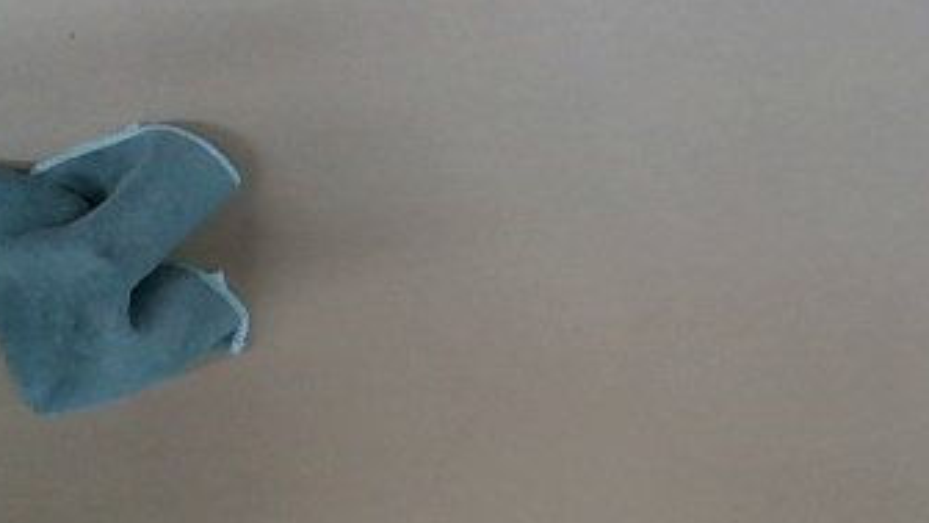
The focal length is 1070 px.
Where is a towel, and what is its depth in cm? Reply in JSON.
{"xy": [59, 244], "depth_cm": 52.2}
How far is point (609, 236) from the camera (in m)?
0.590
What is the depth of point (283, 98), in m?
0.565
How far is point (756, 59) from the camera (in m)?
0.563
